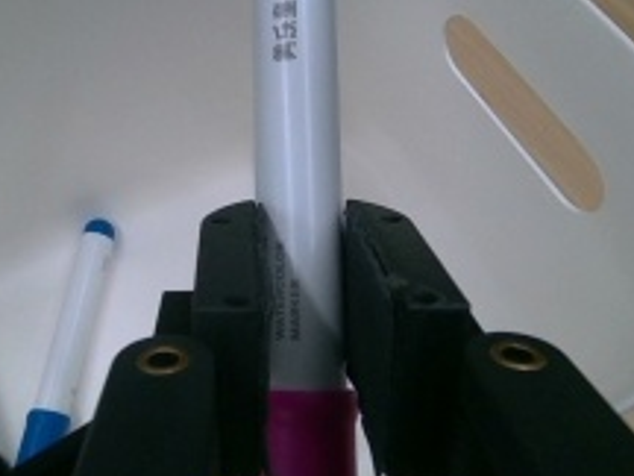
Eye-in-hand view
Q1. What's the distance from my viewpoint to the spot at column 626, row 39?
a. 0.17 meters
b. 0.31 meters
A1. a

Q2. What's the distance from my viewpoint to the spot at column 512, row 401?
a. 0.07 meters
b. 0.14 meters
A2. a

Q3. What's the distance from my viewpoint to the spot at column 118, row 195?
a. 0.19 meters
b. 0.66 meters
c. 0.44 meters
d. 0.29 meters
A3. d

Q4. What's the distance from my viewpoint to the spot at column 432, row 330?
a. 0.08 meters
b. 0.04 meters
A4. a

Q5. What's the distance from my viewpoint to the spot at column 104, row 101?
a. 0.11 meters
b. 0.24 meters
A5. b

